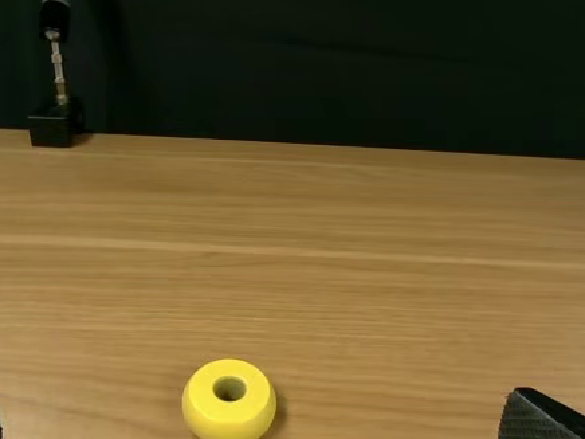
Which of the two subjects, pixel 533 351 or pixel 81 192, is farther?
pixel 81 192

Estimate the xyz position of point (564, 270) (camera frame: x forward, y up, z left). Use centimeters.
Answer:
(43.6, -4.1, -21.7)

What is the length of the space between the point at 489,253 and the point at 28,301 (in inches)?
14.18

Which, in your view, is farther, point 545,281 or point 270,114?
point 270,114

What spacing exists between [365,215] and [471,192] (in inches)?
5.21

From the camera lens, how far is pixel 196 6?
641 millimetres

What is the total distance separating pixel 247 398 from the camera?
0.263 metres

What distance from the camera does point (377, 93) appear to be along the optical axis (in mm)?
693

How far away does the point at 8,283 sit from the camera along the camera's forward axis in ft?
1.161

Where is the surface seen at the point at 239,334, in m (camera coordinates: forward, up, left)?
(0.334, -0.075, 0.034)

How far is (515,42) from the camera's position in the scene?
2.177ft

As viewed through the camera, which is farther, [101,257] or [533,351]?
[101,257]

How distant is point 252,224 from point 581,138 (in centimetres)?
50.8

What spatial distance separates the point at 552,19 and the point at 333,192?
1.204 feet

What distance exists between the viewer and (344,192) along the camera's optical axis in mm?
523

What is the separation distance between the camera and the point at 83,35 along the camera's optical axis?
0.655m

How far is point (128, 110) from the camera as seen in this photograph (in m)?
0.703

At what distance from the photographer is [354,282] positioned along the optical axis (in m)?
0.395

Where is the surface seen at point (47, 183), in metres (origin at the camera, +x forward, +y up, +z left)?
(0.487, 0.035, 0.238)

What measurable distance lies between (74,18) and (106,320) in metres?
0.477

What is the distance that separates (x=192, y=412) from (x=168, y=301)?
11.2cm

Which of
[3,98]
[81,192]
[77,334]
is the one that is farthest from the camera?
[3,98]

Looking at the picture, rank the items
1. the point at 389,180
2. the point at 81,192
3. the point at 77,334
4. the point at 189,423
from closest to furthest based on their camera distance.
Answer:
the point at 189,423 < the point at 77,334 < the point at 81,192 < the point at 389,180
